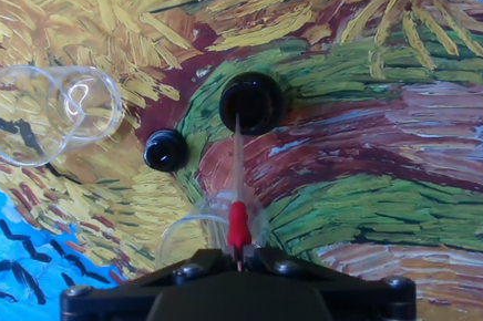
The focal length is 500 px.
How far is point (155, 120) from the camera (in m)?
0.511
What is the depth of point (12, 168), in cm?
54.5
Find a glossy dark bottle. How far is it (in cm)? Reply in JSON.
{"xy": [252, 94], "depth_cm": 39.4}
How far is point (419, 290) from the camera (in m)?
0.488
